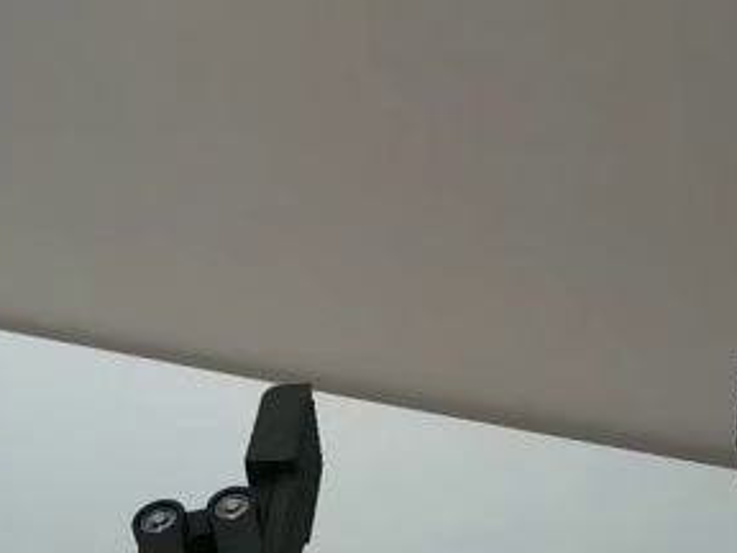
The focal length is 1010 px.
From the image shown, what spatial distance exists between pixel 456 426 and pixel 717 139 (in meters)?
0.176

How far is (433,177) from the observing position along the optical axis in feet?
1.485

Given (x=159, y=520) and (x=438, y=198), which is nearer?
(x=159, y=520)

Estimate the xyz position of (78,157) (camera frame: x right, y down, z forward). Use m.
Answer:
(-0.143, -0.061, 0.521)

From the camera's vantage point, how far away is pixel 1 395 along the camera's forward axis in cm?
48.9

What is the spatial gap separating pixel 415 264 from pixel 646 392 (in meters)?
0.122

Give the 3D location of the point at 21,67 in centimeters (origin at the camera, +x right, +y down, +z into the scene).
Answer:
(-16.9, -10.3, 51.0)

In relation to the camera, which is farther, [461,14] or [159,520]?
[461,14]

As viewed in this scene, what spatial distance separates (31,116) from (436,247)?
216 mm

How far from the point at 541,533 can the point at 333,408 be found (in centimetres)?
11.8

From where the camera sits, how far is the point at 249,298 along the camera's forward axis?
0.519 meters

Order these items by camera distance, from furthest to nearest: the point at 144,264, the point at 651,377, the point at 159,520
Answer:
the point at 144,264, the point at 651,377, the point at 159,520

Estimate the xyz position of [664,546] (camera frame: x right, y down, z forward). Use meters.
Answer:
(0.118, 0.108, 0.405)

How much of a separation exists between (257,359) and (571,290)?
17.0 cm

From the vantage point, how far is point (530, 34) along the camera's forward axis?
0.407 m

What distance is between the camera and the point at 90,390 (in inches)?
19.47

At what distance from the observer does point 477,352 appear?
0.484 meters

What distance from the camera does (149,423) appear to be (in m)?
0.477

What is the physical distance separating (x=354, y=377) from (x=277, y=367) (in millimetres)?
41

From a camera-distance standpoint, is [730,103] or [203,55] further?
[203,55]

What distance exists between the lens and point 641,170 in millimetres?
415

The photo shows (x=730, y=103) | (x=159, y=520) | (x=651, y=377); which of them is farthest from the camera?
(x=651, y=377)

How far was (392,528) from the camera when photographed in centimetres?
41.9
